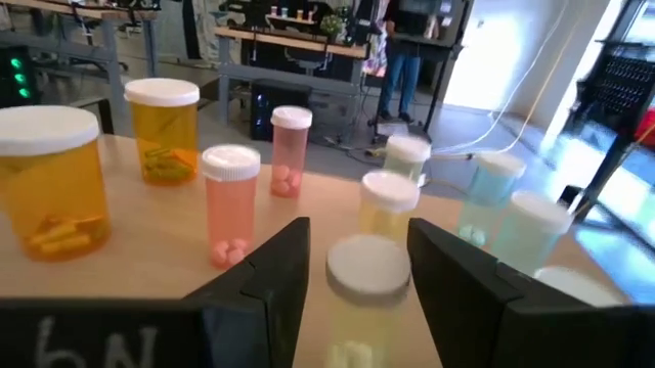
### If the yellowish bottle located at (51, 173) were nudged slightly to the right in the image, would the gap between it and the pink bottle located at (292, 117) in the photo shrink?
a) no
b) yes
b) yes

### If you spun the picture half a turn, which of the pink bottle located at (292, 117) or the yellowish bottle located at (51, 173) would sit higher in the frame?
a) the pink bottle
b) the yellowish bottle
b) the yellowish bottle

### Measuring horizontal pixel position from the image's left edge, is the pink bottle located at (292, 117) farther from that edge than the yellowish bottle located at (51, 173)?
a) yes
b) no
a) yes

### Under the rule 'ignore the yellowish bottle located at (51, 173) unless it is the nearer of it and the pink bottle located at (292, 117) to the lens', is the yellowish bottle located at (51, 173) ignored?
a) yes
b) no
b) no

